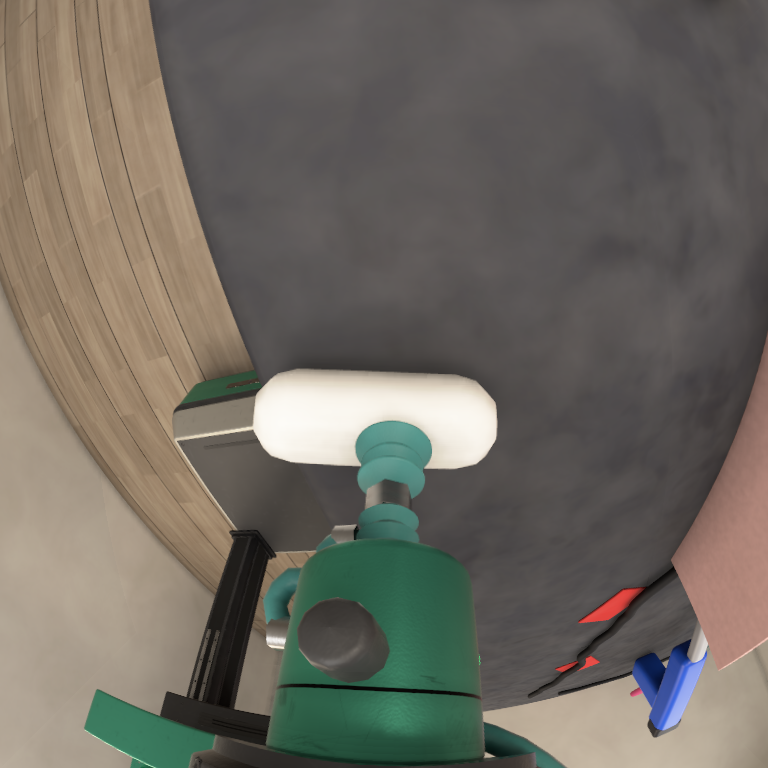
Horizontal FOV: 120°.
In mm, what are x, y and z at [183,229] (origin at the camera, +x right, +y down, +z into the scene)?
(-498, -384, 764)

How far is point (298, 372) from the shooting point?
0.13m

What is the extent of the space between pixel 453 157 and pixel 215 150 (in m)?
0.08

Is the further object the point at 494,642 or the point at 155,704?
the point at 155,704

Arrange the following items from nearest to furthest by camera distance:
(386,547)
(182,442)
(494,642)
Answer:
(386,547) → (494,642) → (182,442)

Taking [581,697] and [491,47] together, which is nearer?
[491,47]

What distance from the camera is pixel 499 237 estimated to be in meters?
0.11

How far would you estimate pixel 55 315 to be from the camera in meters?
0.87

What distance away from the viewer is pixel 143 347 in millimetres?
936

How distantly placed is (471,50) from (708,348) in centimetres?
16.6

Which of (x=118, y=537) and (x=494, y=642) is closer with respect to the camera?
(x=494, y=642)

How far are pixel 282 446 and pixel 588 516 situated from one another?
18.4 cm

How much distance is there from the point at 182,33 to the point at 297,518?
0.98 meters

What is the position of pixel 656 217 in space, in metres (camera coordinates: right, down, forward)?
(0.104, -0.064, 0.103)

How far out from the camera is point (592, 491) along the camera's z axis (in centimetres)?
17.8

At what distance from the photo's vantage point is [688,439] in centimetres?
16.0

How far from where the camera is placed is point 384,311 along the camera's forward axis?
0.13 meters

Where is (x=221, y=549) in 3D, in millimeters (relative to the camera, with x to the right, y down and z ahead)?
(-752, 766, 1468)

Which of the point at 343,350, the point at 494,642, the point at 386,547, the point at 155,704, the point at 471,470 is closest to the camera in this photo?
the point at 386,547

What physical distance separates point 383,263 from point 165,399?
1.15 m

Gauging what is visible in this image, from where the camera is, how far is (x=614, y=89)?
0.263 feet

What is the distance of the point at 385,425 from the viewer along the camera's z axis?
110 millimetres

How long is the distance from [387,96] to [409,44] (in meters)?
0.02
